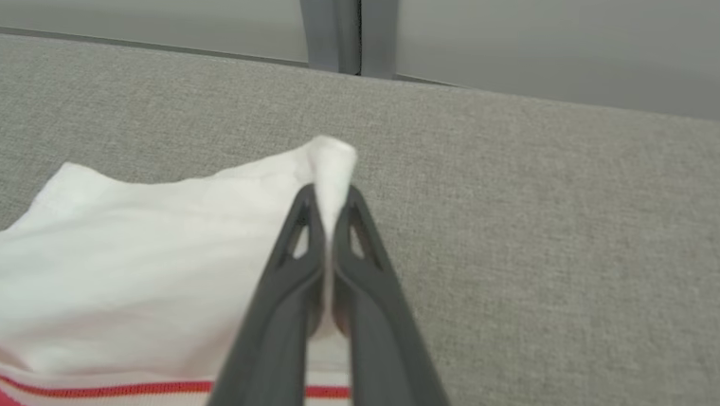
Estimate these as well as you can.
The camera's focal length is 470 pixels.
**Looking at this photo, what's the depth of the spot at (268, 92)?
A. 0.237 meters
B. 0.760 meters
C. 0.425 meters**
A. 0.237 meters

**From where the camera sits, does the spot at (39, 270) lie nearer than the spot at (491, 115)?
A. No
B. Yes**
B. Yes

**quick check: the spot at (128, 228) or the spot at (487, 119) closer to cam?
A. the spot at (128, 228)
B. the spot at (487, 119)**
A. the spot at (128, 228)

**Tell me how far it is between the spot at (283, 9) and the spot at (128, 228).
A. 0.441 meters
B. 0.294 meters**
A. 0.441 meters

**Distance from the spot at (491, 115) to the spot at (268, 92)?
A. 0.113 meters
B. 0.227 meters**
A. 0.113 meters

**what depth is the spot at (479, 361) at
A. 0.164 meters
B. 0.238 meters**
A. 0.164 meters

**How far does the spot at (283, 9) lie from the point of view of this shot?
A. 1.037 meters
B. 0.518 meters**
B. 0.518 meters

